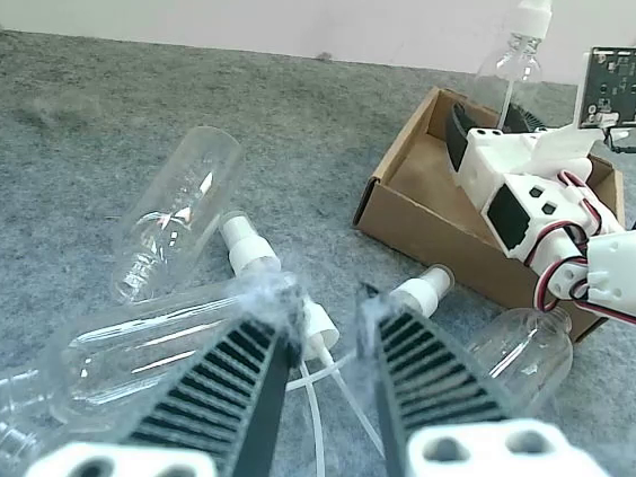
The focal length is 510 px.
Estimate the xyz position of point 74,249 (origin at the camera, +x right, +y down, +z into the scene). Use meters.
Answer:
(-0.121, 0.006, 0.259)

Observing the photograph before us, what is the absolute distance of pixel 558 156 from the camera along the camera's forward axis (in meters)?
0.281

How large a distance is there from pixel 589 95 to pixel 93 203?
263mm

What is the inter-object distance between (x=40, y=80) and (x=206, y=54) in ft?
0.448

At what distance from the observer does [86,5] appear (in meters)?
0.394

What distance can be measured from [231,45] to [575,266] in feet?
1.122

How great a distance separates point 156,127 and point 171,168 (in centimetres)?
4.5

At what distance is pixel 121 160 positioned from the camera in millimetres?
315

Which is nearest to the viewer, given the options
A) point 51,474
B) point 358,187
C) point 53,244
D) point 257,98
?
point 51,474

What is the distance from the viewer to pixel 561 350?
0.953ft

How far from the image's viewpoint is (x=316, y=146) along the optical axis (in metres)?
0.379

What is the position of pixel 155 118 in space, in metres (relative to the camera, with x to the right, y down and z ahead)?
(-0.113, -0.083, 0.354)

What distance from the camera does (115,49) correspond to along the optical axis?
1.335 feet

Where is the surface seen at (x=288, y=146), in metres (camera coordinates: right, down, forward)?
(-0.022, -0.068, 0.370)

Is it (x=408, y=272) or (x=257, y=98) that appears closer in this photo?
(x=408, y=272)

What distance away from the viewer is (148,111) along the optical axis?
0.359 meters

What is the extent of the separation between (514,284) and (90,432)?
0.226 metres

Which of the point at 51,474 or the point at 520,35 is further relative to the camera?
the point at 520,35

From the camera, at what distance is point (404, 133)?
33.9cm

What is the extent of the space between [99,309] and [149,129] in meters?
0.151

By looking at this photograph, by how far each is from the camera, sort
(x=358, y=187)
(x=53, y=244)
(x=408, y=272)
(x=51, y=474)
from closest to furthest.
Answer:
(x=51, y=474), (x=53, y=244), (x=408, y=272), (x=358, y=187)

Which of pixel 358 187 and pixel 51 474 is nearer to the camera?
pixel 51 474

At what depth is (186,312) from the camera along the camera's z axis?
9.75 inches
